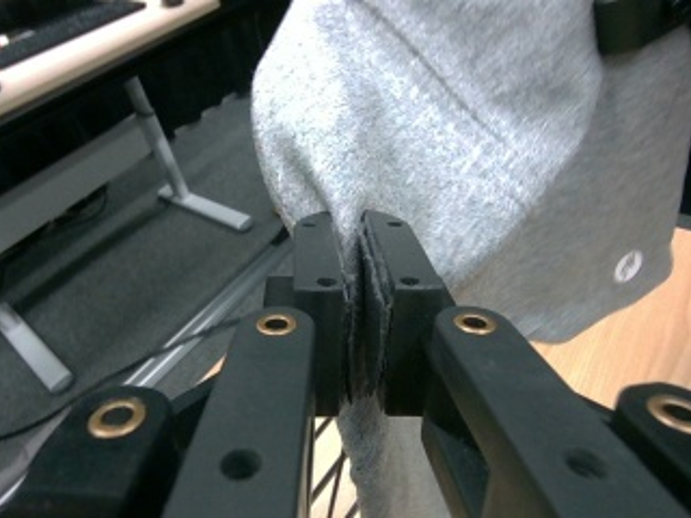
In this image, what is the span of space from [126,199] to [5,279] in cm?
54.6

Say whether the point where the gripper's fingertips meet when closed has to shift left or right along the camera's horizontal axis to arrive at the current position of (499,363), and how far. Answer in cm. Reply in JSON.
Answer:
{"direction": "right", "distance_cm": 1.9}

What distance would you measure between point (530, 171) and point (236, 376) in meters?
0.14

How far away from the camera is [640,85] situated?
7.36 inches

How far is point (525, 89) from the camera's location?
6.54 inches

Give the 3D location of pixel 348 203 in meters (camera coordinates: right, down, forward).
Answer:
(0.001, -0.014, 0.122)

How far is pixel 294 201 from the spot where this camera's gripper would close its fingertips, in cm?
3.0

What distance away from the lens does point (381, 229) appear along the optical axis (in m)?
0.11

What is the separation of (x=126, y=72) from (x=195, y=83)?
130.8 centimetres

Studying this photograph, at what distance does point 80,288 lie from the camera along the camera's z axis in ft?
5.13

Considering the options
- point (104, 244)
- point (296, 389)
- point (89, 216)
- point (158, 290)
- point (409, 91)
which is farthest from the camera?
point (89, 216)

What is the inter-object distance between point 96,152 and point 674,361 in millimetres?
1641

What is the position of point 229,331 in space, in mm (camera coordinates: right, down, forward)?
(-339, 211, 1352)

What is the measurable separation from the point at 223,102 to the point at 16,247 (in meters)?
1.27

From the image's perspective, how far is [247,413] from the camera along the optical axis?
57 millimetres

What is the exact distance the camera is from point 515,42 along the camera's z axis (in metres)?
0.16

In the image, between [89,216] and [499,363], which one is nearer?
[499,363]

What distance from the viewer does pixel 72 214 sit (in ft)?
6.19

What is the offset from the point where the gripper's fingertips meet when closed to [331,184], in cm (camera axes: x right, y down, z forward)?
(-0.6, -2.1, 0.8)

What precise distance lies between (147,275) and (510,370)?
1.66m

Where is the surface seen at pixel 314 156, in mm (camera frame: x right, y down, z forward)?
(-8, -26, 121)

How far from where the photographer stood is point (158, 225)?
5.808ft

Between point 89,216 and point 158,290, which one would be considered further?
point 89,216

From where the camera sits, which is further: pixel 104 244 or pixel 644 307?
pixel 104 244

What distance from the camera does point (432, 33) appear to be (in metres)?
0.15

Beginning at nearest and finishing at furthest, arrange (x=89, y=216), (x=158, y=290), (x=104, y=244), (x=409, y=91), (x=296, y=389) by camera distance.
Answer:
(x=296, y=389) → (x=409, y=91) → (x=158, y=290) → (x=104, y=244) → (x=89, y=216)

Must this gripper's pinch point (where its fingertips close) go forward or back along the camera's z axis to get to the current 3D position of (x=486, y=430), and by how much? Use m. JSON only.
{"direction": "back", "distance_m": 0.052}
